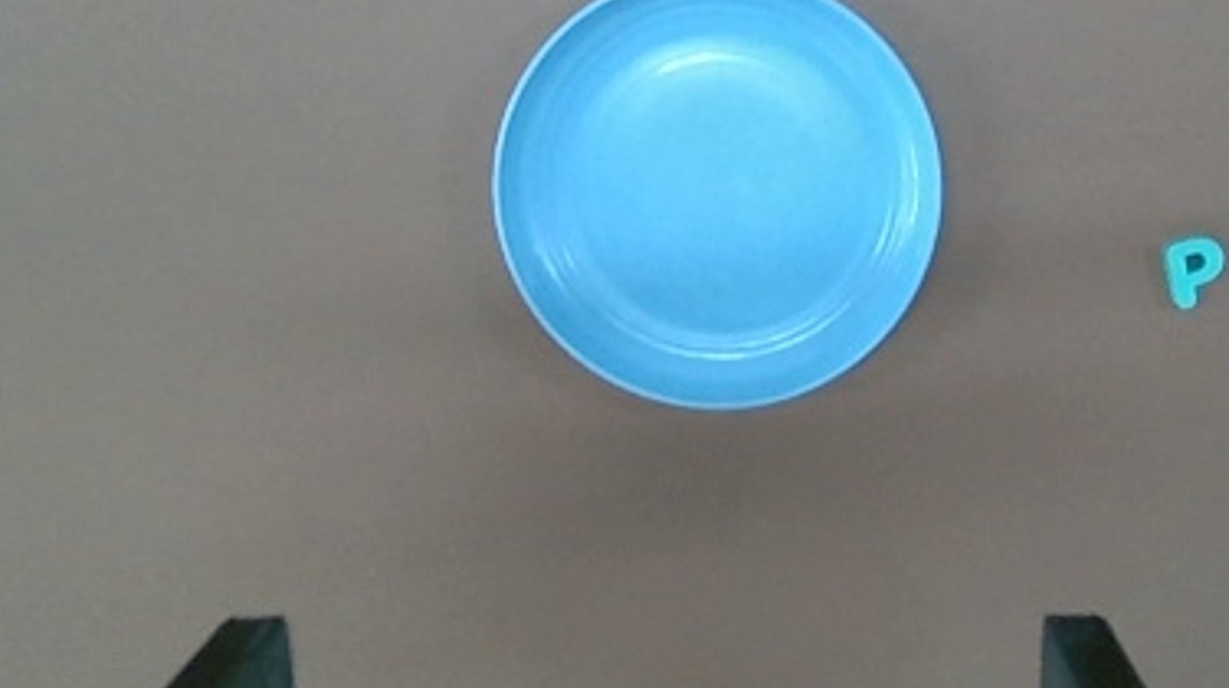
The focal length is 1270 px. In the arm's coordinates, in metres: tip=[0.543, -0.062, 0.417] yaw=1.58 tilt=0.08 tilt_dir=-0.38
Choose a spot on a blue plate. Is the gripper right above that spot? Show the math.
Blue plate: pixel (716, 165)
Where the gripper would land: (756, 153)
Offset right in the image ≈ -0.019 m
Offset up in the image ≈ -0.006 m
Image right, in the arm's axes = (cos(yaw), sin(yaw)) = (cos(1.58), sin(1.58)) = (-0.009, 1.000)
Image up, in the arm's axes = (-sin(yaw), cos(yaw)) = (-1.000, -0.009)
Move = offset right · image right + offset up · image up = -0.019 · (-0.009, 1.000) + (-0.006) · (-1.000, -0.009) = (0.006, -0.019) m
New position = tip + move = (0.543, -0.062) + (0.006, -0.019) = (0.549, -0.081) m
Distance to move = √(0.006² + (-0.019)²) = 0.01992 m
Lined up (within 0.02 m)? 0.01992 < 0.02, so yes
